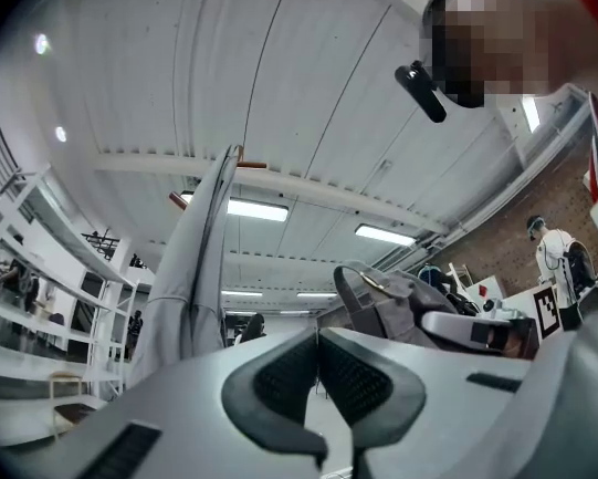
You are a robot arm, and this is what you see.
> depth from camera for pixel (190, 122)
The camera sees pixel (190, 122) at a depth of 129.8 cm.
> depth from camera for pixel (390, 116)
The camera sees pixel (390, 116) at a depth of 127.1 cm.
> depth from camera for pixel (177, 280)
The camera sees pixel (177, 280) at a depth of 12.5 cm.
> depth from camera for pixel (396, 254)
The camera sees pixel (396, 254) at a depth of 317.0 cm.
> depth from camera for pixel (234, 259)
The camera sees pixel (234, 259) at a depth of 330.4 cm.
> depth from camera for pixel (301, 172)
The camera sees pixel (301, 172) at a depth of 184.8 cm.
